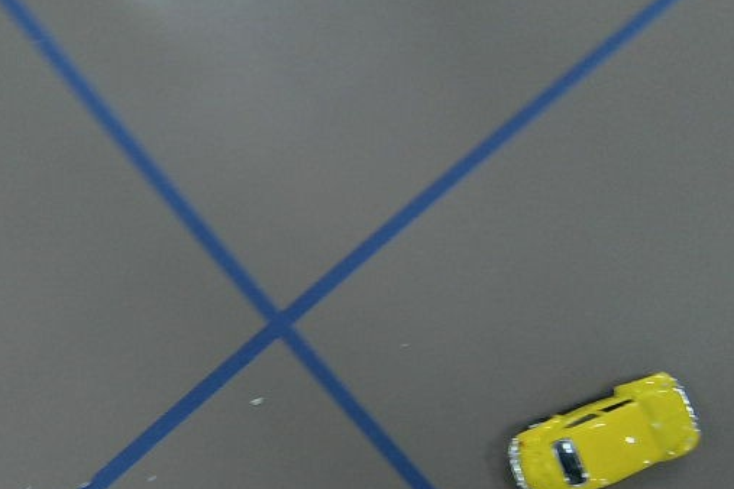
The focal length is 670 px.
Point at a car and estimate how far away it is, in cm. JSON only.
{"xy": [574, 453], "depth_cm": 38.7}
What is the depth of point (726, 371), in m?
0.415
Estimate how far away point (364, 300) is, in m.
0.404
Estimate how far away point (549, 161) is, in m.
0.425
